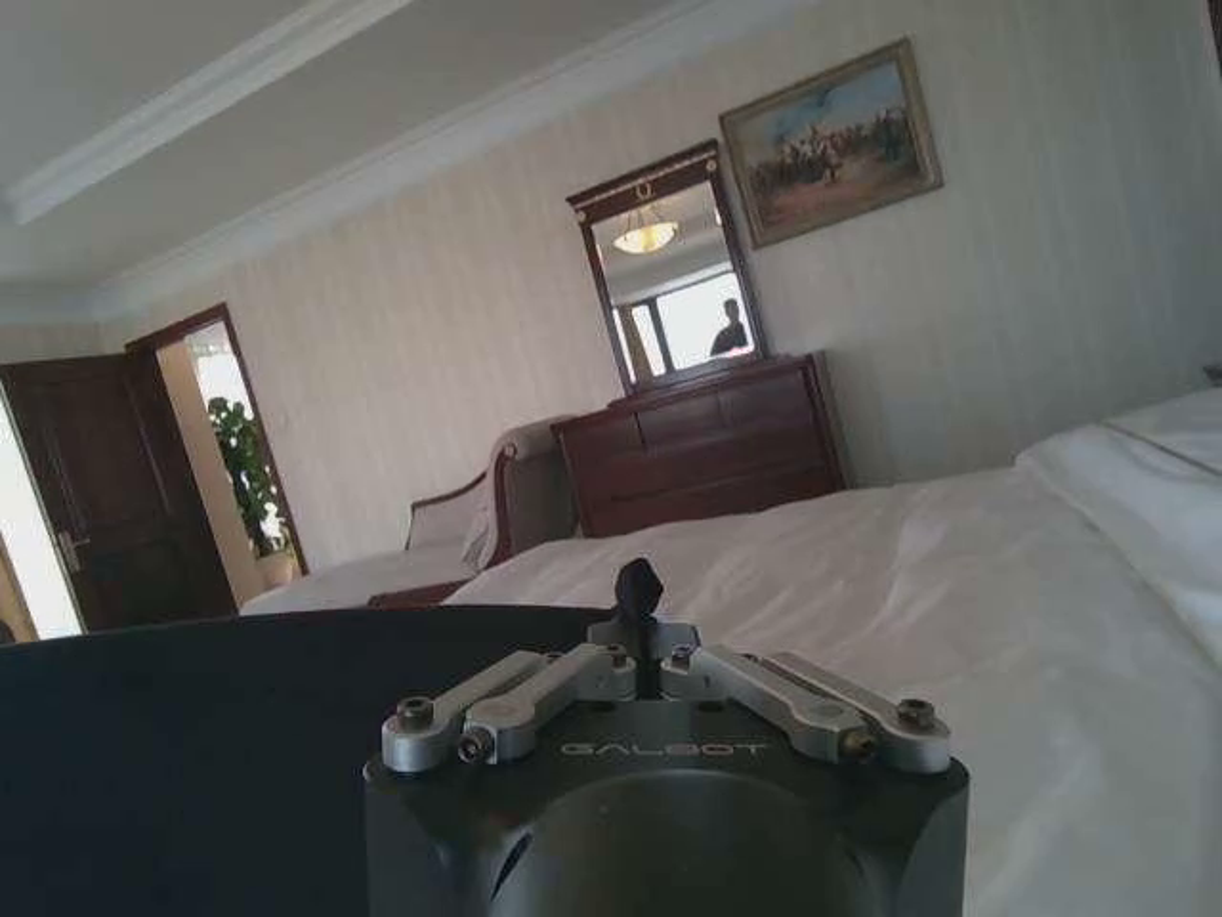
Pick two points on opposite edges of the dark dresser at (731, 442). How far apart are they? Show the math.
Physical span ≈ 113.7 cm
Endpoints: (571, 483), (832, 417)
Span in the image = √((832 - 571)² + (483 - 417)²) = 269 px
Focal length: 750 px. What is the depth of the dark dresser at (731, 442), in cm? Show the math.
Depth = focal length × physical span / span in the image = 750 × 113.7 / 269 = 317.0 cm
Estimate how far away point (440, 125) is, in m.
3.674
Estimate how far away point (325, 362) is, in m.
4.258
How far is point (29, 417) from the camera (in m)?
4.123
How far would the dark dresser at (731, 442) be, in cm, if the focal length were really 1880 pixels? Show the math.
Depth = focal length × physical span / span in the image = 1880 × 113.7 / 269 = 794.6 cm
